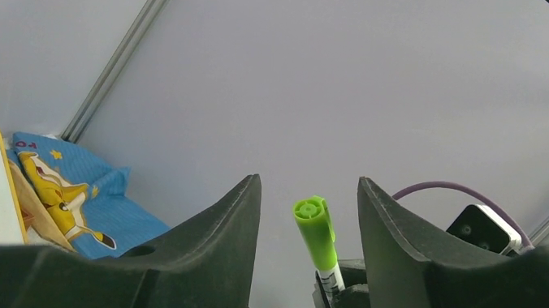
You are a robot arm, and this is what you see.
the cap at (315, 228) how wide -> 12 mm
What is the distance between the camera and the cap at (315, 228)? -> 131 mm
